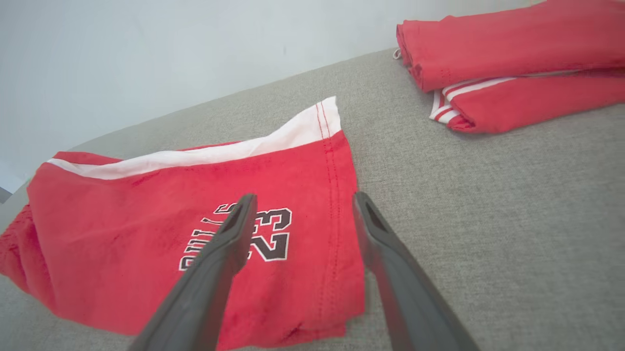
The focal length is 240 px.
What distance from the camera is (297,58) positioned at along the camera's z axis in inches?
19.44

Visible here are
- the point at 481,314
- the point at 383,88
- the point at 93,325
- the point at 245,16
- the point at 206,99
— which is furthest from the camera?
the point at 206,99

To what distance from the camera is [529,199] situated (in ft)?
0.418

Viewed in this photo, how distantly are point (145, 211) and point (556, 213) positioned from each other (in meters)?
0.269

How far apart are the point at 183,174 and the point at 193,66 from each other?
1.369 ft

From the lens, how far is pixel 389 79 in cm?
25.1

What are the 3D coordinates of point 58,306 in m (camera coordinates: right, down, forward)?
(-0.181, 0.081, 0.163)

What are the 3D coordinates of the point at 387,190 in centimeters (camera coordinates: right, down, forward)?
(4.9, -0.2, 15.7)

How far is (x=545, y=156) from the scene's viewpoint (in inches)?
5.52

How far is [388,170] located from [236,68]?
18.86 inches

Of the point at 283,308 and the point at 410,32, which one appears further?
the point at 410,32

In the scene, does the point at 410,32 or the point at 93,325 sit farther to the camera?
the point at 410,32

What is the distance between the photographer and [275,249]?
0.149m

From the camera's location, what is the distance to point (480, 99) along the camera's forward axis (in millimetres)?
163

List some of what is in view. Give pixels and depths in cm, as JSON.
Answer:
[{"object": "garment", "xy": [146, 234], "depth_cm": 17.2}]

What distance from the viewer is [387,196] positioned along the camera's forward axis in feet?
0.506

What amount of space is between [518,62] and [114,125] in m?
0.812

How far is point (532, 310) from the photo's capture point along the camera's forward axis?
9.9 centimetres
